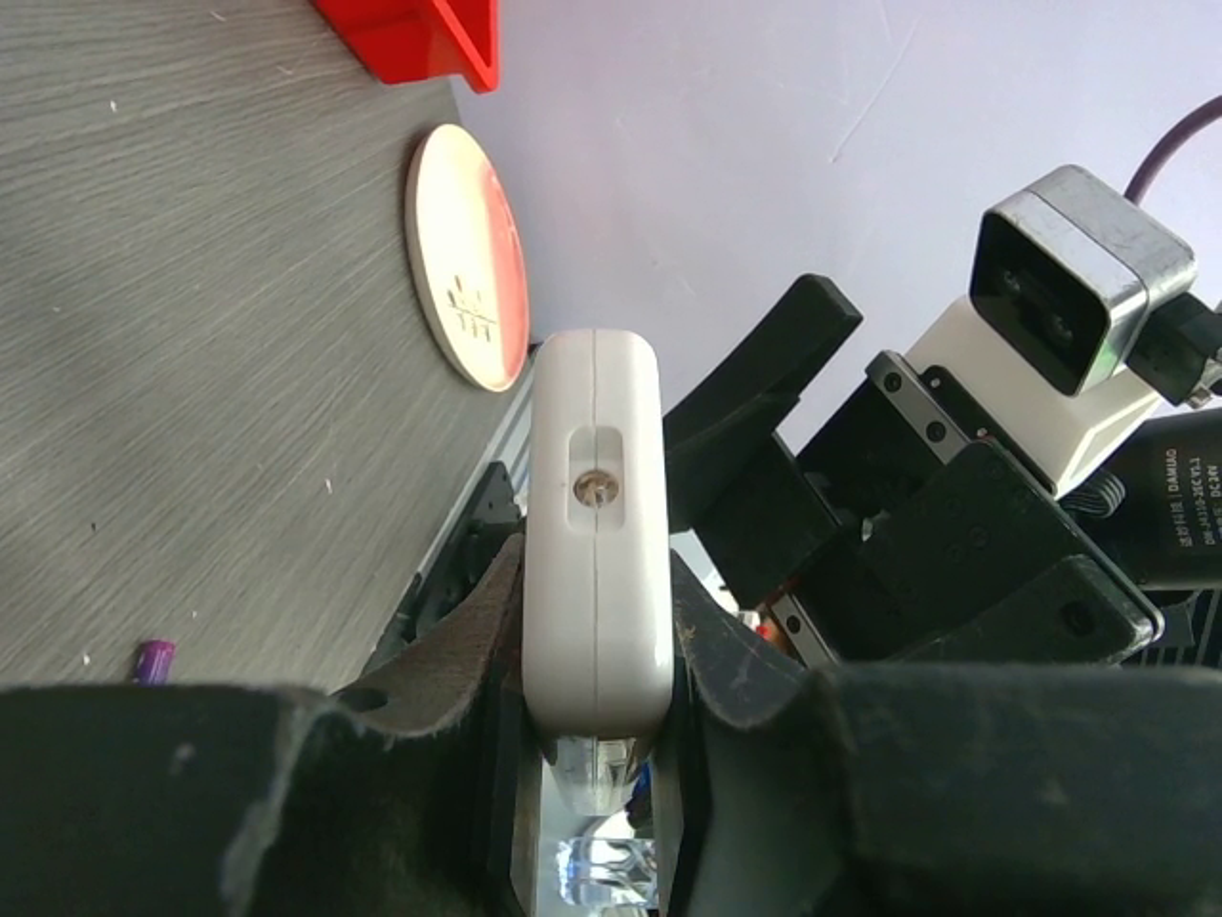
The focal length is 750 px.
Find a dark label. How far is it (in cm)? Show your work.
Pixel: (1190, 478)
Edges: (1191, 451), (1191, 551)
Span in the image = 551 - 451 = 100 px
Physical span ≈ 2.9 cm
Depth = focal length * physical span / span in the image = 750 * 2.9 / 100 = 21.8 cm
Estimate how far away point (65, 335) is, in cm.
26.2
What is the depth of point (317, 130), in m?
0.422
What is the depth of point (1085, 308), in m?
0.164
